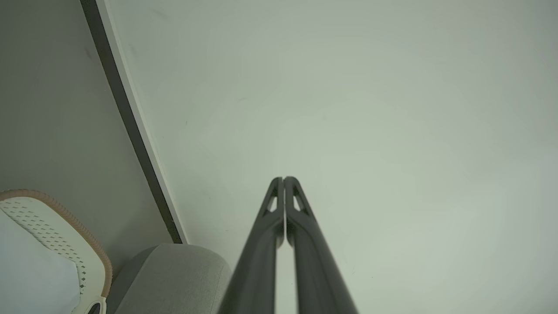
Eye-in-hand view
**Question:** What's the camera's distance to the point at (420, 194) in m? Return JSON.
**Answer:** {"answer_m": 0.778}

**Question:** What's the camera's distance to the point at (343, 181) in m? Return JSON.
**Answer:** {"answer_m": 0.762}

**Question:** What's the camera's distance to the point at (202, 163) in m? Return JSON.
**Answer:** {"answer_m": 0.740}

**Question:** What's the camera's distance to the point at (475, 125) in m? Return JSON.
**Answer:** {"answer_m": 0.625}

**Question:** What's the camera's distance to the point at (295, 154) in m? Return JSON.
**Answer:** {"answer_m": 0.706}

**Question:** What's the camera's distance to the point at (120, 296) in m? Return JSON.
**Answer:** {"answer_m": 0.533}

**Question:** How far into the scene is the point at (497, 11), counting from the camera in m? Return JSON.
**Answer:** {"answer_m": 0.470}

